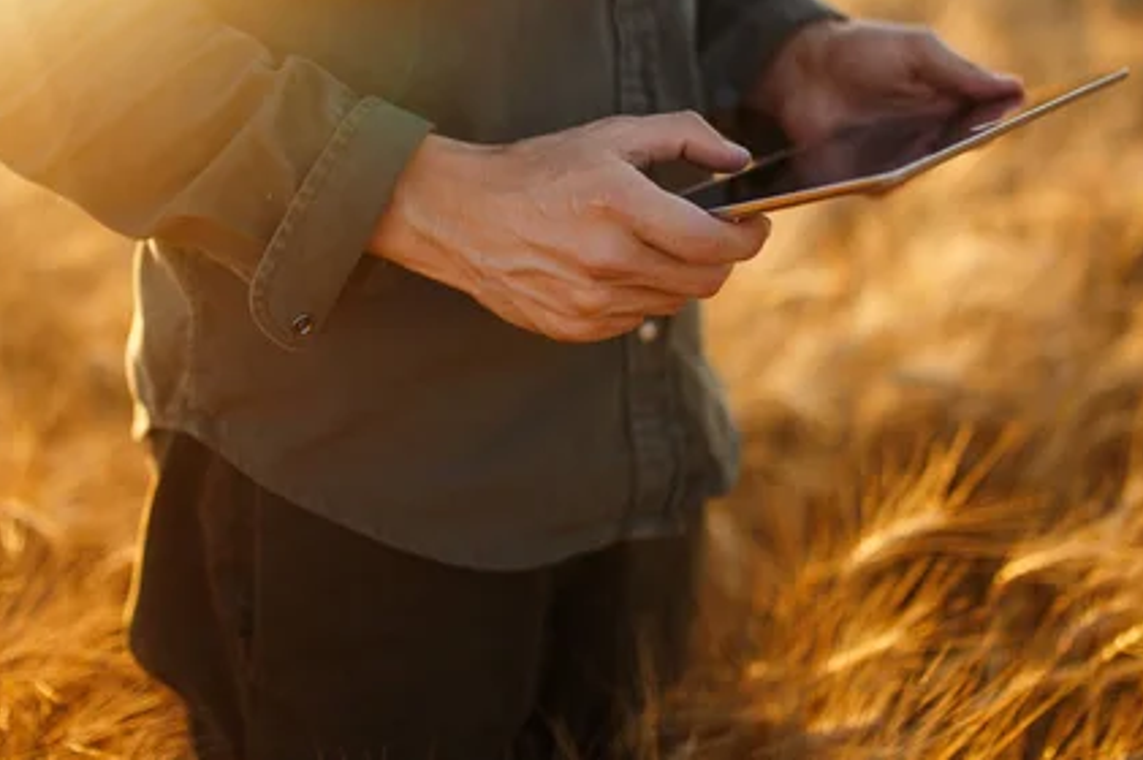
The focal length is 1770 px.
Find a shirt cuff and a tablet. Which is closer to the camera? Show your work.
Shirt cuff: pixel (332, 221), depth ≈ 75.2 cm
Tablet: pixel (878, 156), depth ≈ 90.4 cm
Compare the depths: 75.2 < 90.4
Answer: shirt cuff
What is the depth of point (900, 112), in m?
0.970
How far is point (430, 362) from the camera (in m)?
0.855
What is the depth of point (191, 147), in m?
0.752
